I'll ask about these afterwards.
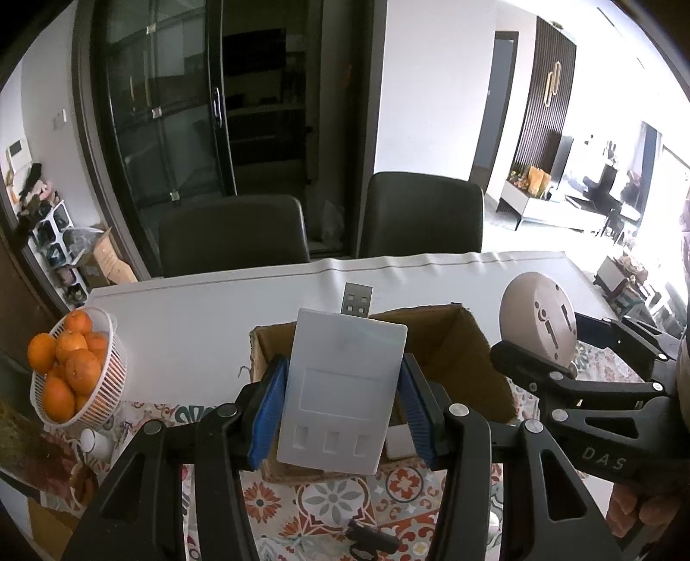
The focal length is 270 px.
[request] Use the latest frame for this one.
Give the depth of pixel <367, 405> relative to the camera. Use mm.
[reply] 106 millimetres.
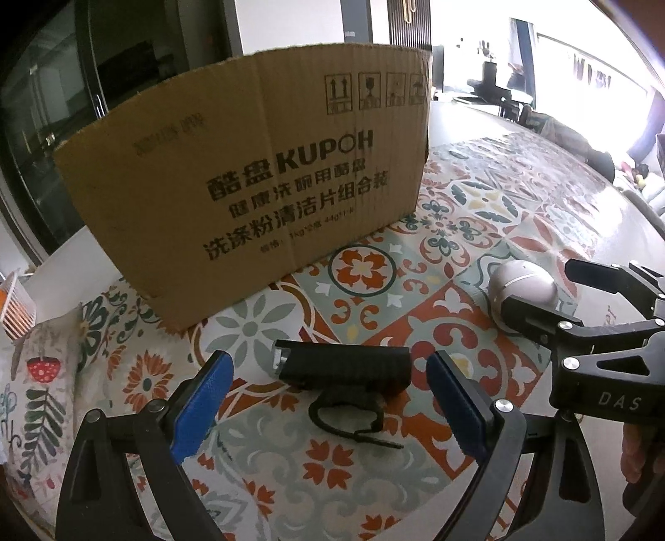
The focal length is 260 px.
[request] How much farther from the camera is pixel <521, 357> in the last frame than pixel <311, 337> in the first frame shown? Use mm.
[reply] 21 millimetres.
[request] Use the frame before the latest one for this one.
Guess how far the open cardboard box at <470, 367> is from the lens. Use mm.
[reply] 272 millimetres.
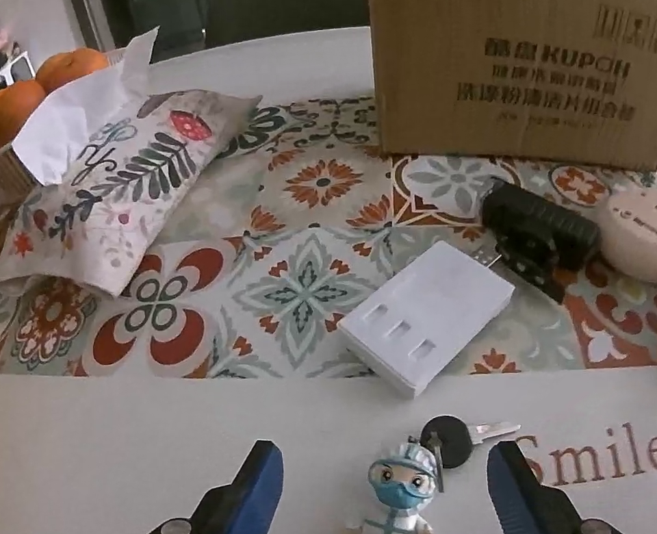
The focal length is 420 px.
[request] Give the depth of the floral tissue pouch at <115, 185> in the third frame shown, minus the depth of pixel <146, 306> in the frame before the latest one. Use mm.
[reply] 53 millimetres.
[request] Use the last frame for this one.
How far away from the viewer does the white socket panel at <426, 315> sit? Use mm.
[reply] 184 millimetres.
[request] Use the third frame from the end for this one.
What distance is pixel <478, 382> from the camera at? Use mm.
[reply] 259 millimetres.
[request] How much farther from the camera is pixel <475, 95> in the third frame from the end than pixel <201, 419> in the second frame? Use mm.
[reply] 881 millimetres.
